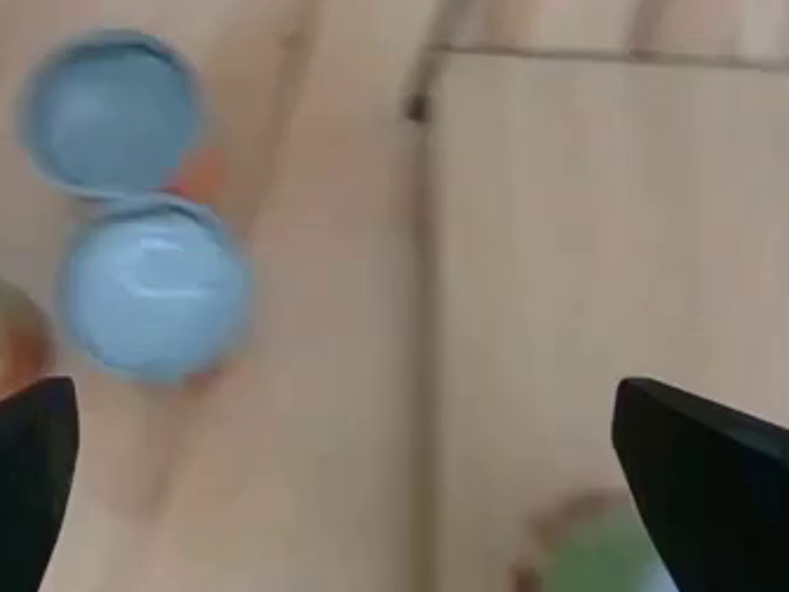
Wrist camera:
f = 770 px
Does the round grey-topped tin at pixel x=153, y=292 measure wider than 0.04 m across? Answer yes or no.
Yes
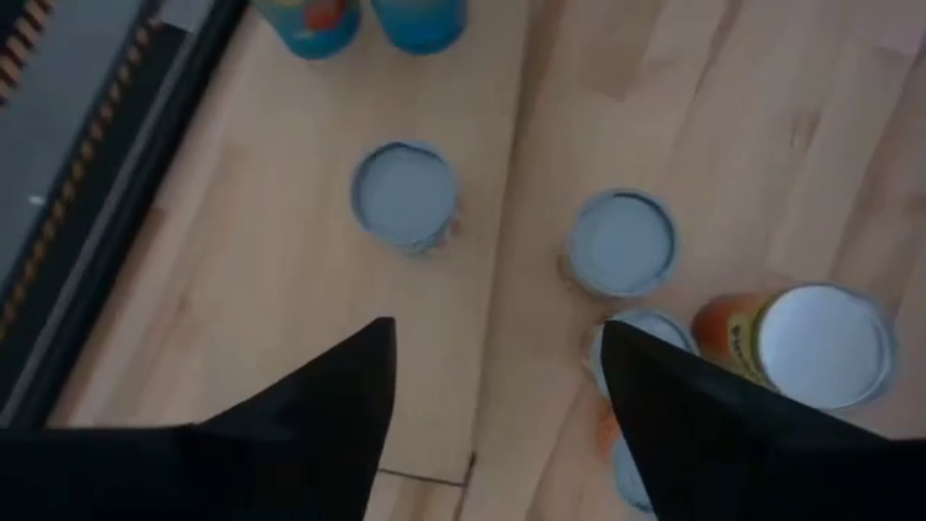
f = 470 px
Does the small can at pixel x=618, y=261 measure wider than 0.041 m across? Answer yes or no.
Yes
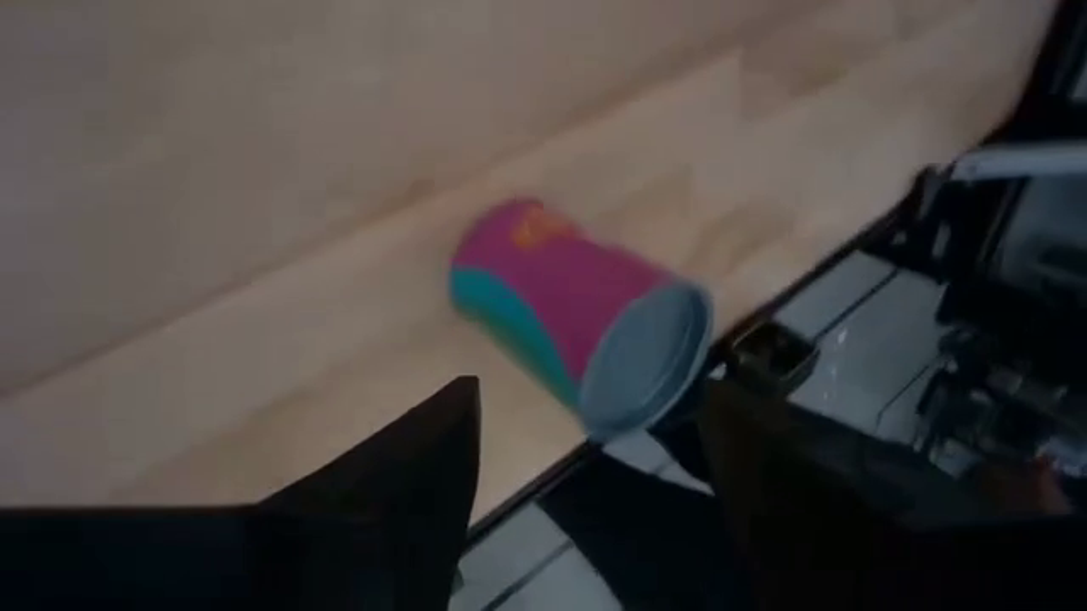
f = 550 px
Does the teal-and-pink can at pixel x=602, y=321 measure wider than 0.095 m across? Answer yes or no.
No
